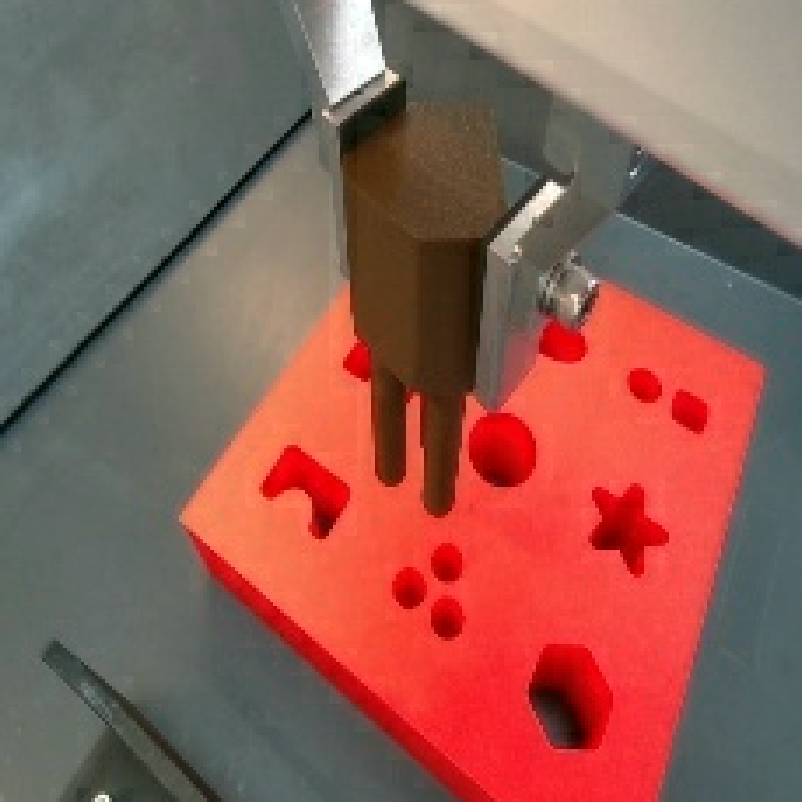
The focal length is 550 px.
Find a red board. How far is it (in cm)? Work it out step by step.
Position in the image: (534, 646)
Edges: (203, 482), (705, 611)
Size in pixels = sqrt((705 - 203)**2 + (611 - 482)**2) = 518 px
Real size ~ 24.1 cm
Depth = focal length * real size / size in pixels = 550 * 24.1 / 518 = 25.6 cm
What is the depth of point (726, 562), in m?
0.305
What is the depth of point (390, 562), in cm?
25.4
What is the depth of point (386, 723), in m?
0.251
